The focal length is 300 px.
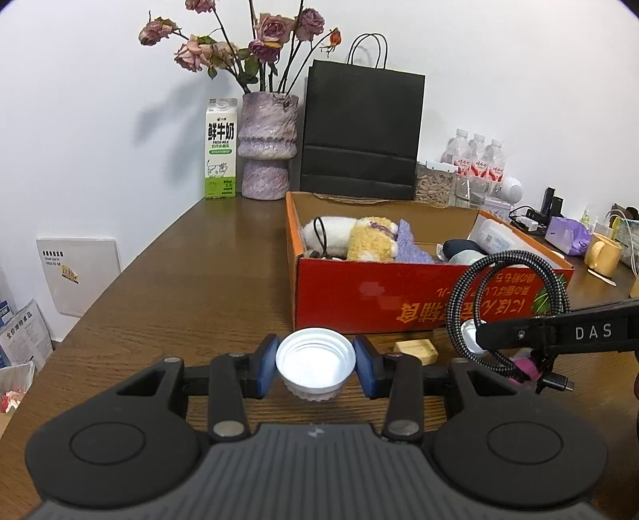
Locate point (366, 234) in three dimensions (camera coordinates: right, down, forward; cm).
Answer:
(5.4, -3.7, 32.5)

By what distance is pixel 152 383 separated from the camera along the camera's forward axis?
80 millimetres

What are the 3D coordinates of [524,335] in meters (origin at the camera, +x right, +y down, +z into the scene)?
(0.100, 0.033, 0.116)

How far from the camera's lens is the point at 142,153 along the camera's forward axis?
0.67 meters

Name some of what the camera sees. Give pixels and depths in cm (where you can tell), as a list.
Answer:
- cable (503, 304)
- wooden table (192, 281): 31.0 cm
- red cardboard box (378, 299): 23.1 cm
- tan block (416, 350)
- milk carton (220, 150): 59.9 cm
- white plastic cap (315, 362): 13.5 cm

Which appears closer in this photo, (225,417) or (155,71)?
(225,417)

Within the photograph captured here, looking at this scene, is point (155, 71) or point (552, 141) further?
point (552, 141)

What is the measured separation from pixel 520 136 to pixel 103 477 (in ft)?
3.33

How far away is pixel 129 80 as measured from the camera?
1.878 feet

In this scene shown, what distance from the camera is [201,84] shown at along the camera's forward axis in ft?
1.99

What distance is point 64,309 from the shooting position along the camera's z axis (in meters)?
0.86

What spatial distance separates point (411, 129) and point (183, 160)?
566 mm

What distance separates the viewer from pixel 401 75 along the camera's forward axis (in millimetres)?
528

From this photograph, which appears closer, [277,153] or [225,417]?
[225,417]

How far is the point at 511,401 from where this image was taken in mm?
61

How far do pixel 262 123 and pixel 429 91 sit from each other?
1.445 feet

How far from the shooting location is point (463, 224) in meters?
0.46

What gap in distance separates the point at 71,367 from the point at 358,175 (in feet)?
1.99
